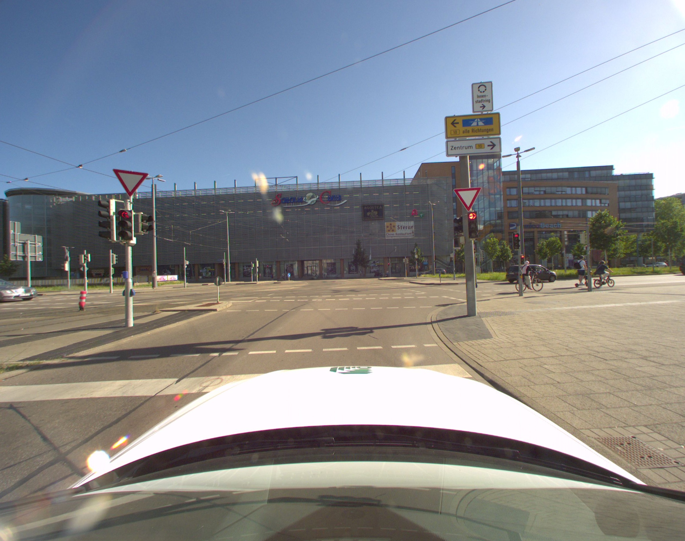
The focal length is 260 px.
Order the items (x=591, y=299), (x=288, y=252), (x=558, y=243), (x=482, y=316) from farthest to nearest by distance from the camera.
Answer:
1. (x=288, y=252)
2. (x=558, y=243)
3. (x=591, y=299)
4. (x=482, y=316)

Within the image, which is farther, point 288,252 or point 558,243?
point 288,252

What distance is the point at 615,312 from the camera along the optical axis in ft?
23.4

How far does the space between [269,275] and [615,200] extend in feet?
312

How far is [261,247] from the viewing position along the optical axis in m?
63.9

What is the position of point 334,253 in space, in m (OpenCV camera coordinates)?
(-3.21, -3.75, 62.94)

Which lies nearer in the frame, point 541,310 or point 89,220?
point 541,310

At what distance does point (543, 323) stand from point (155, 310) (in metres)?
12.4

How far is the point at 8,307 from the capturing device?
13.0 metres

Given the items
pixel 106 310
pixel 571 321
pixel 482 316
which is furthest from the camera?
pixel 106 310

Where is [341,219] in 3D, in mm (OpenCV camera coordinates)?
(-1500, -12016, 62870)

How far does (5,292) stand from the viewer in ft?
50.2

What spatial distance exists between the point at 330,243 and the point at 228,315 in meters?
54.7

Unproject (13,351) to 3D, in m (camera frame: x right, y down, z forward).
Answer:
(-6.40, 1.56, 4.91)

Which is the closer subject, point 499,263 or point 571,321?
point 571,321

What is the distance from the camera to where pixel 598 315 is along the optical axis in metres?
6.86

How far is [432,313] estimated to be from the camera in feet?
29.3

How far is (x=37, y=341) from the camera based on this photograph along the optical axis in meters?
5.69

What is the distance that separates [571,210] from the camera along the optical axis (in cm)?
6713

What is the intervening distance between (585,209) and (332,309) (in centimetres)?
8745

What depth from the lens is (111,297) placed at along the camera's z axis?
17701mm

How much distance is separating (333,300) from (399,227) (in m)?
52.6

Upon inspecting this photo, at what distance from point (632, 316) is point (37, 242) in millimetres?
38122
